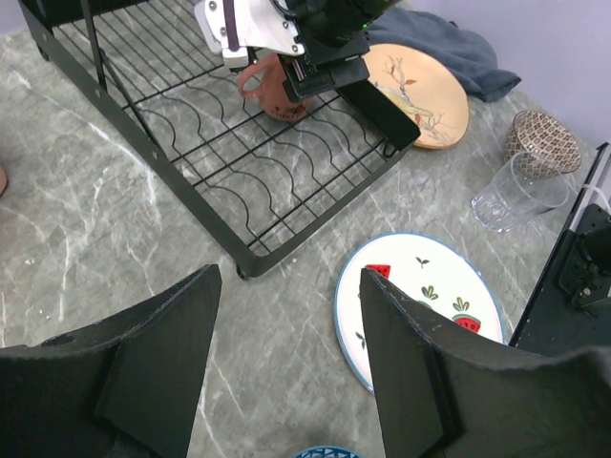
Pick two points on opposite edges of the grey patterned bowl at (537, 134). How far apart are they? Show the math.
Real span ≈ 11.4 cm
Edge pixels: (511, 127), (575, 169)
Apparent span = √((575 - 511)² + (169 - 127)²) = 77 px
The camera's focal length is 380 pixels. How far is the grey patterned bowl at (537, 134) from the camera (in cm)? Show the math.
Distance from the camera = focal length × real span / apparent span = 380 × 11.4 / 77 = 56.3 cm
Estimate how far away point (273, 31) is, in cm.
30.0
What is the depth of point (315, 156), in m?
0.497
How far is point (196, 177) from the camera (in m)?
0.434
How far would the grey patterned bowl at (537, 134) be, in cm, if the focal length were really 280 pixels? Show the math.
Distance from the camera = focal length × real span / apparent span = 280 × 11.4 / 77 = 41.5 cm
